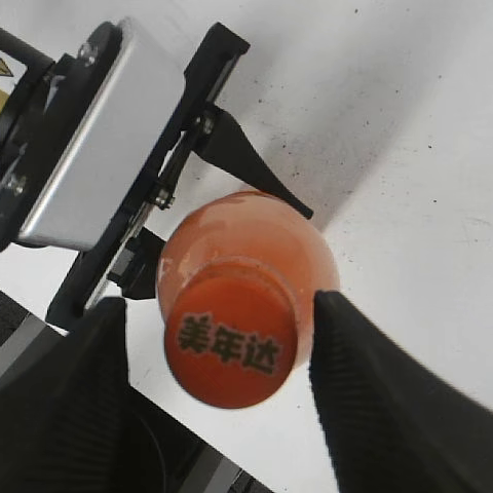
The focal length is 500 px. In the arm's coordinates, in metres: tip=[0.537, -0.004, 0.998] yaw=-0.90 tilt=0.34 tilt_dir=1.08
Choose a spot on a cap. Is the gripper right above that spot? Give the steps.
Cap: at (230, 344)
Going straight down, the gripper lands at: (220, 332)
Error right in the picture ≈ 0.003 m
Error up in the picture ≈ 0.003 m
Picture right, in the arm's axes = (cos(yaw), sin(yaw)) = (cos(-0.90), sin(-0.90)) = (0.622, -0.783)
Picture up, in the arm's axes = (-sin(yaw), cos(yaw)) = (0.783, 0.622)
Move = error right · picture right + error up · picture up = 0.003 · (0.622, -0.783) + 0.003 · (0.783, 0.622) = (0.004, 0.000) m
Goal = tip + move = (0.537, -0.004) + (0.004, 0.000) = (0.541, -0.004) m
Distance to move = √(0.004² + 0.000²) = 0.004 m
Lined up (within 0.02 m)? 0.004 < 0.02, so yes
